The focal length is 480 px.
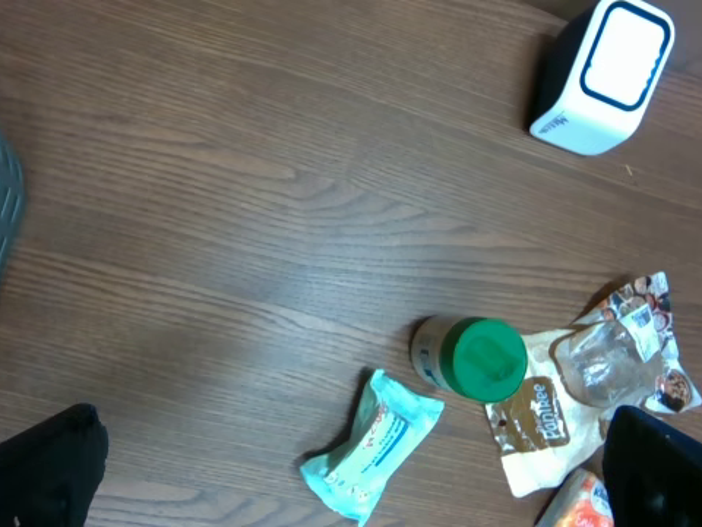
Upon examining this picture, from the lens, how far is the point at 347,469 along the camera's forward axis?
1.265 feet

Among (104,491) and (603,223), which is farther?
(603,223)

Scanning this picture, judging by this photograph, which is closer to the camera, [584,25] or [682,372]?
[584,25]

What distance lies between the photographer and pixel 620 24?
43.4 centimetres

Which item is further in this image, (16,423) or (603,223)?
(603,223)

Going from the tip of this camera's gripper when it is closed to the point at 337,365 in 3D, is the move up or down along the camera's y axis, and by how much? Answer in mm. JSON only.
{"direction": "down", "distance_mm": 57}

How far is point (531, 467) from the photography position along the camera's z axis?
0.46 m

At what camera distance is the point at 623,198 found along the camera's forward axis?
0.53 meters

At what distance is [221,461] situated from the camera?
393mm

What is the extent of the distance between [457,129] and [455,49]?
8.4 centimetres

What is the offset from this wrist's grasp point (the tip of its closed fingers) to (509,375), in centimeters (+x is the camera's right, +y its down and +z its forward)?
(12.8, 5.4, 28.1)

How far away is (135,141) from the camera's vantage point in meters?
0.39

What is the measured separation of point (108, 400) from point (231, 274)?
0.460 feet

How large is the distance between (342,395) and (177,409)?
0.463 ft

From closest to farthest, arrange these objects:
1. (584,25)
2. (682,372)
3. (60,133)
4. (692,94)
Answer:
(60,133)
(584,25)
(682,372)
(692,94)

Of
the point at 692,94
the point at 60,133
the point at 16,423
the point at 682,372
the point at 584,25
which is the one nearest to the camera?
the point at 16,423

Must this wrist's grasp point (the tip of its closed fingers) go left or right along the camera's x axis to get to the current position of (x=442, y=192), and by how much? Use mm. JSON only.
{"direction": "right", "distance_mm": 92}

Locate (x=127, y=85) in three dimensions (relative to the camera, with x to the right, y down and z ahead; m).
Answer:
(-0.190, -0.151, 0.396)

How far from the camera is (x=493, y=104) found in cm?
49.1

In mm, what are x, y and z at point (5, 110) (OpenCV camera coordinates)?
(-278, -123, 369)

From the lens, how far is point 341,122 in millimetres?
445

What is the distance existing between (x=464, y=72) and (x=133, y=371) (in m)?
0.42

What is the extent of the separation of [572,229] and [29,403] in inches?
20.66

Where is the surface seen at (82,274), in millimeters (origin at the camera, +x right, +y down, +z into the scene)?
(-217, 9, 376)

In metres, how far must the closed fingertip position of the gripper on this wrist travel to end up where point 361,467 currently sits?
0.32

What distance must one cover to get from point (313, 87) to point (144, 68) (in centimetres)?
14.8

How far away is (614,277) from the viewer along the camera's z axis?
514mm
